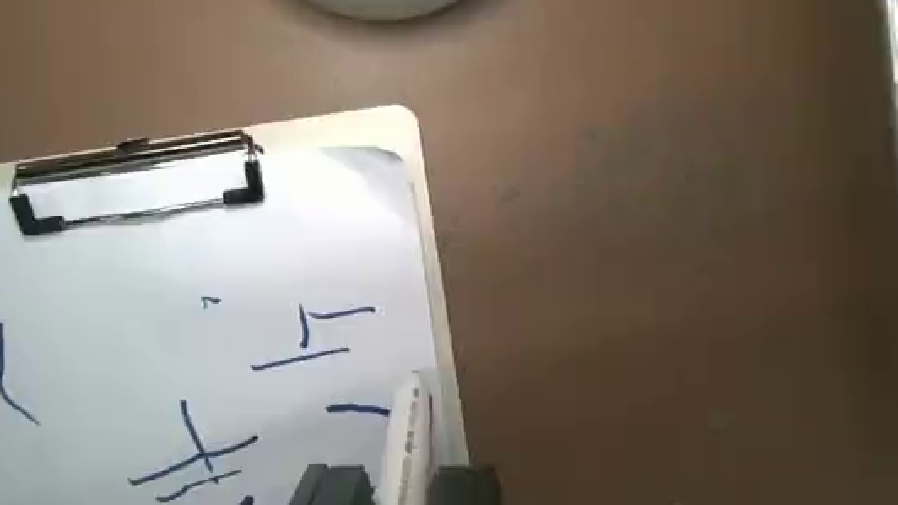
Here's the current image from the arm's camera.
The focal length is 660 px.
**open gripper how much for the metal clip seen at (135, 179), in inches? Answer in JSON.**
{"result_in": 1.2}

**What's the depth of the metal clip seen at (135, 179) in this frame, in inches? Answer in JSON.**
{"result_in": 10.0}

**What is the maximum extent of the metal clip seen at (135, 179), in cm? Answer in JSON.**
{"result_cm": 9.6}

